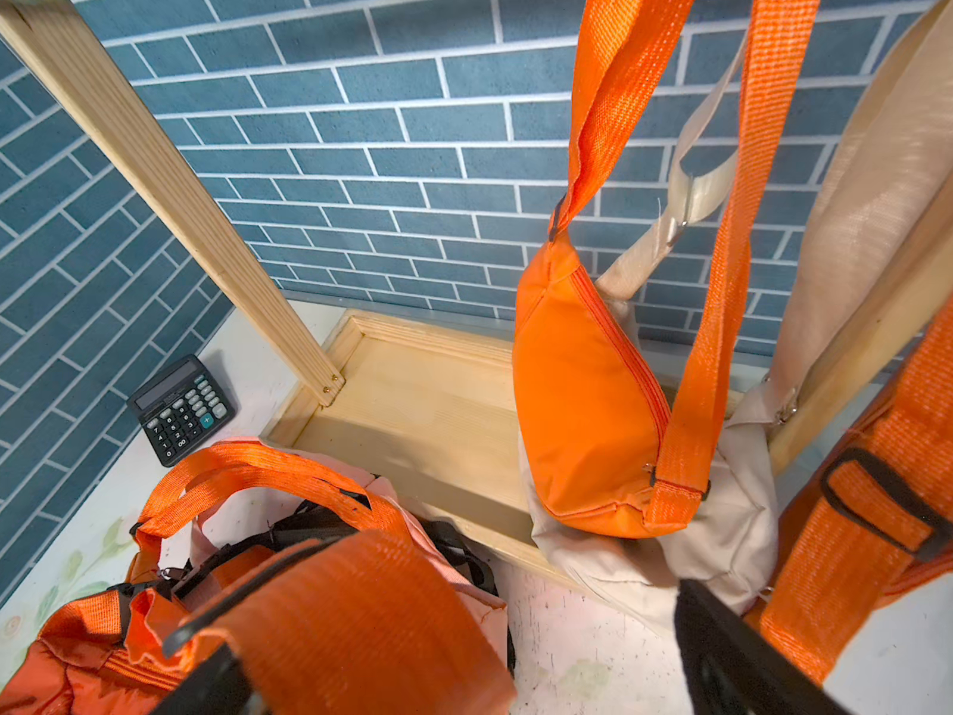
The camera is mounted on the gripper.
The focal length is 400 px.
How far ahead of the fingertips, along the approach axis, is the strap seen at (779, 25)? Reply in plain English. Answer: Depth-wise, along the approach, the strap seen at (779, 25) lies in front of the fingers by 3.3 inches.
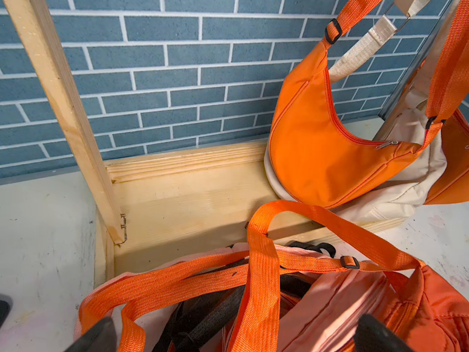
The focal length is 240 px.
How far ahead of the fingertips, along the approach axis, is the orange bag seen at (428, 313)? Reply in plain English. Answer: Depth-wise, along the approach, the orange bag seen at (428, 313) lies in front of the fingers by 3.7 inches.
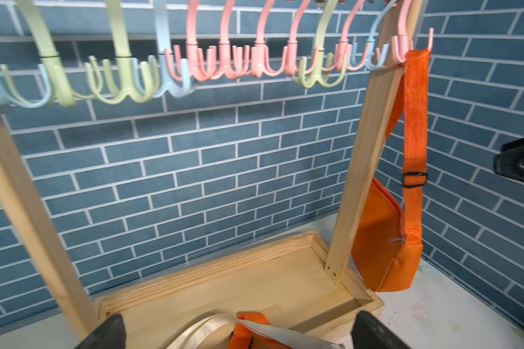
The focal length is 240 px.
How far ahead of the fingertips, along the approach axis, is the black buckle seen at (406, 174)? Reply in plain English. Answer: Depth-wise, along the approach, the black buckle seen at (406, 174) lies in front of the fingers by 9.2 inches.
